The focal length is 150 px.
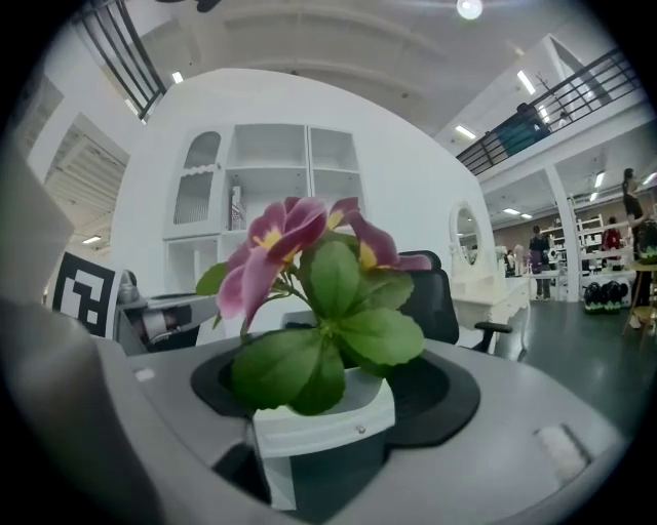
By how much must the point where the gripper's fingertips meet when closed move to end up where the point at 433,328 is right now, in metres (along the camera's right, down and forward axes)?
(0.660, 0.381, 0.721)

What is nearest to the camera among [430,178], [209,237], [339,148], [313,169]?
[209,237]

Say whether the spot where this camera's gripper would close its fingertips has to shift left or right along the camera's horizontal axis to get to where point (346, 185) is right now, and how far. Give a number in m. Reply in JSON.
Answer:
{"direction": "right", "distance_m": 0.104}

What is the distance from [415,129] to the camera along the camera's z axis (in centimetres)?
125.8

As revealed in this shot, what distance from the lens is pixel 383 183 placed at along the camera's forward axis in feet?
3.41

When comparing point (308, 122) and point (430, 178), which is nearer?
point (308, 122)

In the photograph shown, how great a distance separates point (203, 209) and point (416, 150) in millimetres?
1740

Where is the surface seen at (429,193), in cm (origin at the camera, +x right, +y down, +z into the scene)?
(86.3, -58.3, 115.4)

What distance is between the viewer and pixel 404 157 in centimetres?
114.0

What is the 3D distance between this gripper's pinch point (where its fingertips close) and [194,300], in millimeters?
138

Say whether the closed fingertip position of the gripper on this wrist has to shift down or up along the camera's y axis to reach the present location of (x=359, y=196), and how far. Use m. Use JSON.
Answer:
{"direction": "up", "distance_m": 0.400}

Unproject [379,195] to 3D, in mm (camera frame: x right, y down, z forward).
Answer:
(343, -455, 1013)

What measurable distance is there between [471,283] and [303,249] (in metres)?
1.48

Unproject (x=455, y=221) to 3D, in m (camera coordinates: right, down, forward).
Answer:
(1.124, -0.344, 1.154)

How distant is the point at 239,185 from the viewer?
0.73 metres

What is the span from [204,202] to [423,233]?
4.515 feet

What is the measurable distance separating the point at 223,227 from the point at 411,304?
1092 mm

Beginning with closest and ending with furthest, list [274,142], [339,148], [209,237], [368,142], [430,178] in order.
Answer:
[209,237] → [274,142] → [339,148] → [368,142] → [430,178]

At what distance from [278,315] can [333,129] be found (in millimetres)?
1129

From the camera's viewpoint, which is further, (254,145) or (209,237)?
(254,145)

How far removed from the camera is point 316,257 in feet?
0.32

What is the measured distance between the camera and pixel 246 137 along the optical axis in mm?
707

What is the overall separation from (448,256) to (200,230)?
5.451 feet

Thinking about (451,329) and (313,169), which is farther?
(451,329)

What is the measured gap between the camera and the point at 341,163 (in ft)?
3.16

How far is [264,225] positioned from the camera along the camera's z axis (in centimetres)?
10.2

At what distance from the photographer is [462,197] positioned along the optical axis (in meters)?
1.29
